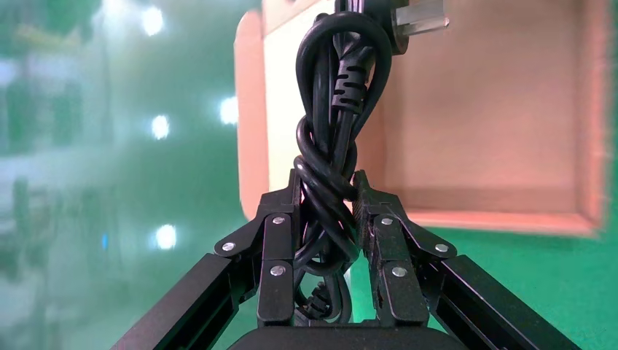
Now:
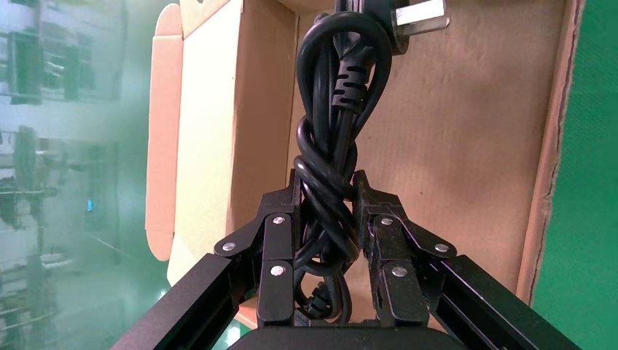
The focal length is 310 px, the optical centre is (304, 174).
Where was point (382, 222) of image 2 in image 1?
on the gripper
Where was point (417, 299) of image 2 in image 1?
on the gripper
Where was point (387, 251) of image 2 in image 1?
on the gripper
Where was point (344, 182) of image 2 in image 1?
on the gripper
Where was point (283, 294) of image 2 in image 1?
on the gripper
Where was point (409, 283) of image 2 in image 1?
on the gripper
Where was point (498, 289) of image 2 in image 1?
on the gripper
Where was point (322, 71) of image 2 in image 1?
moved
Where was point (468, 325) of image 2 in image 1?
on the gripper
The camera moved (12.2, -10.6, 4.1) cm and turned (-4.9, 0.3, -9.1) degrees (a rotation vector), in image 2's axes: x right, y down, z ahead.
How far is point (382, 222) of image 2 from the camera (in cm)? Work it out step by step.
Same point in image 1: it moves with the camera, so can't triangulate
Estimated depth ≈ 11.8 cm
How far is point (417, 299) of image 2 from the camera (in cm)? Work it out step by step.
Same point in image 1: it moves with the camera, so can't triangulate
Estimated depth ≈ 8.4 cm
